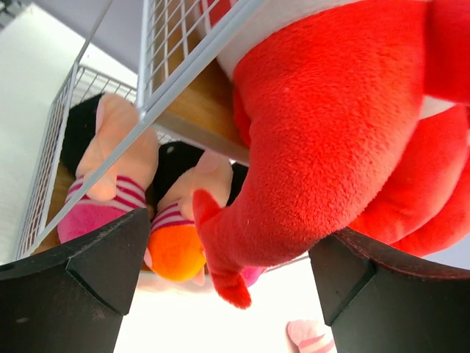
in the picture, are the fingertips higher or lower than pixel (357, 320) higher
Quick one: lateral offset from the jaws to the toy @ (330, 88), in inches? 1.5 inches to the right
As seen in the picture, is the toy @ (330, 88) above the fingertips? yes
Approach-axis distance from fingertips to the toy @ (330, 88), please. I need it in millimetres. 7 millimetres
